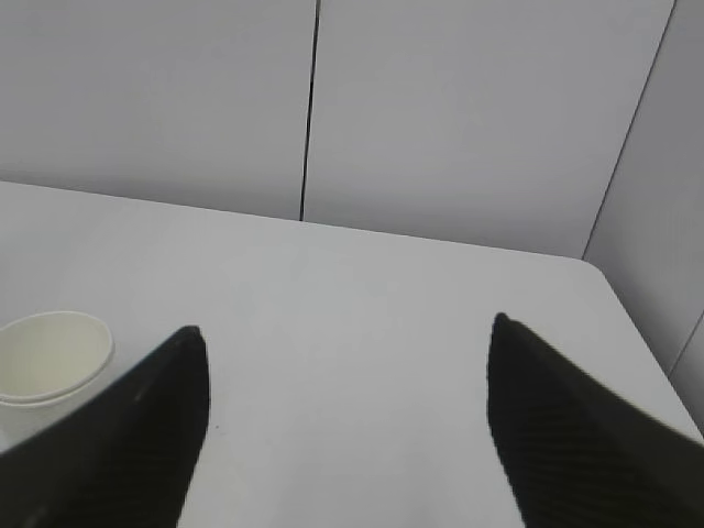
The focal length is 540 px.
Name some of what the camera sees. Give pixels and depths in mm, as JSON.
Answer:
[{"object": "cup", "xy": [50, 356], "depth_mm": 346}]

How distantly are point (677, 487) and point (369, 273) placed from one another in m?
0.523

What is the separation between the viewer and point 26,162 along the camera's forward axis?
0.678 metres

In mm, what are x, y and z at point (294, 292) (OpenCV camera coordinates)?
(-60, 48, 538)

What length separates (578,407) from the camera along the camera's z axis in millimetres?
84

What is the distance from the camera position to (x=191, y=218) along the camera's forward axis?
0.639 m

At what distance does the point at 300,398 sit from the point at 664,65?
53.0 centimetres

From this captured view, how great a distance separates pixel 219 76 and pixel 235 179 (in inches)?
5.07

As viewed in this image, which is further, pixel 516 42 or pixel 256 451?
pixel 516 42

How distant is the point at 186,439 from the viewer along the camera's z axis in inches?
4.09

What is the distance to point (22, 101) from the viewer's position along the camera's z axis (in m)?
0.640

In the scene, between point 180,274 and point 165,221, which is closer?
point 180,274

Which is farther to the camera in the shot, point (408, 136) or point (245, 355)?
point (408, 136)

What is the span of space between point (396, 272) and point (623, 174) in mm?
315

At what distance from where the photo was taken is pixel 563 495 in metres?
0.085

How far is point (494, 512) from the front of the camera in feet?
1.161

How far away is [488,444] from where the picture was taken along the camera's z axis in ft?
1.318

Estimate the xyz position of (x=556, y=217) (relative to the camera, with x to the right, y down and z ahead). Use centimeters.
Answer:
(26.6, -3.5, 71.6)
